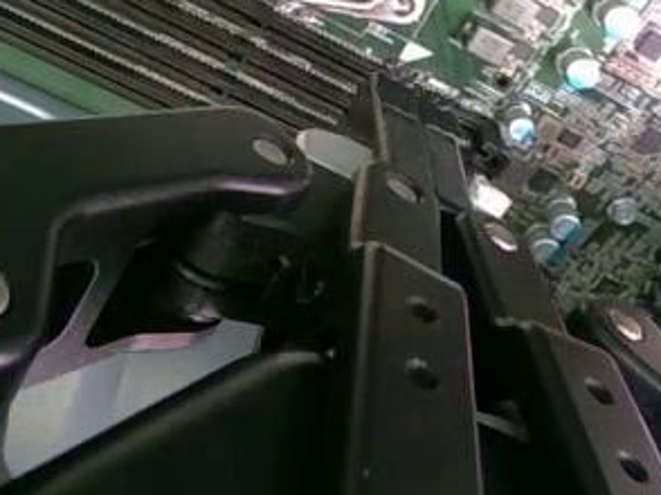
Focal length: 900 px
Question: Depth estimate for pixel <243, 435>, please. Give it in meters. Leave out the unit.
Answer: 0.077

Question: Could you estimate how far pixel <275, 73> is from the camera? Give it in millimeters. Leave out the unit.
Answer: 215

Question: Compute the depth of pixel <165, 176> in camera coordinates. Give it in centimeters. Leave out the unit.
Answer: 9.7

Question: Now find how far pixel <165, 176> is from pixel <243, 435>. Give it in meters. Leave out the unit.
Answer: 0.033

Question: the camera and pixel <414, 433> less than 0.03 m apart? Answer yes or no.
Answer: No

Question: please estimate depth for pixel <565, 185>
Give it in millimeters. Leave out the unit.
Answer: 237

